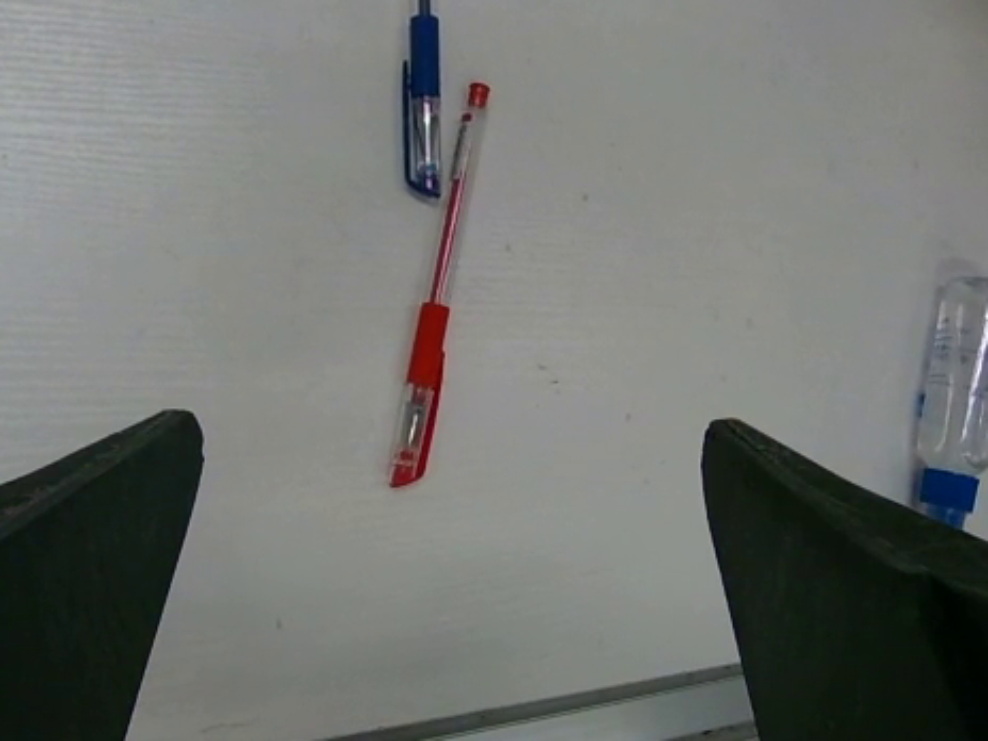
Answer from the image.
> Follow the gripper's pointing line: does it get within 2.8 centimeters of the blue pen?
no
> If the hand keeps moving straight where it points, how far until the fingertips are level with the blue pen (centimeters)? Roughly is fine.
17
